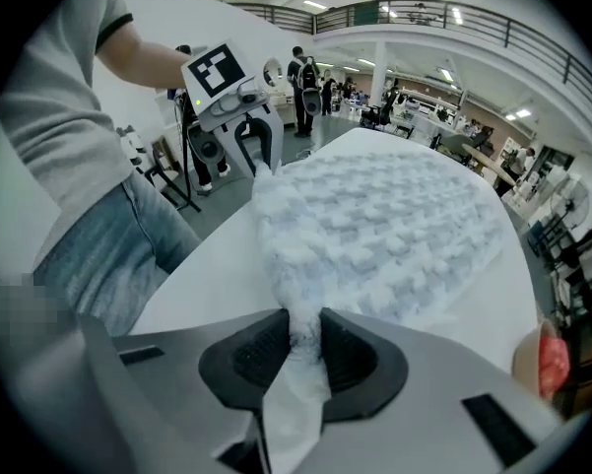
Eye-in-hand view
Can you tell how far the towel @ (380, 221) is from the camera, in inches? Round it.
Approx. 7 inches.
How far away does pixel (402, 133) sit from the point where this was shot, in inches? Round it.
Approx. 116 inches.
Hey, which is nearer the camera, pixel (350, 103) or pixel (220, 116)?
Pixel (220, 116).
